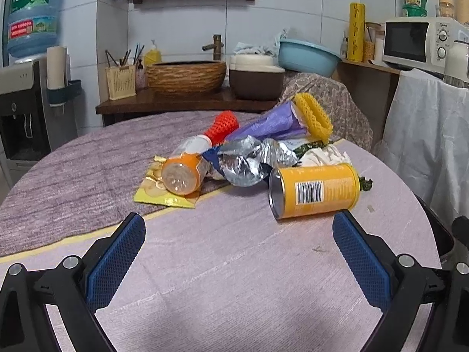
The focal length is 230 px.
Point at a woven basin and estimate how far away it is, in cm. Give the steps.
Pixel: (185, 77)
Edge pixels: (185, 61), (186, 95)
Size in pixels = √((186 - 185)² + (95 - 61)²) = 34 px
Physical size ≈ 14.1 cm
Distance from the camera = focal length · physical size / size in pixels = 230 · 14.1 / 34 = 95.4 cm
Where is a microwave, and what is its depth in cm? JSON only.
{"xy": [417, 43], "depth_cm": 72.4}
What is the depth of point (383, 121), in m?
1.11
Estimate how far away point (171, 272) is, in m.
0.21
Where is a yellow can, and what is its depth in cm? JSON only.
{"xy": [314, 192], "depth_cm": 27.2}
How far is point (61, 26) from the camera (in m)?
0.74
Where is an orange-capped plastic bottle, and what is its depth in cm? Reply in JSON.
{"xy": [185, 169], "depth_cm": 30.6}
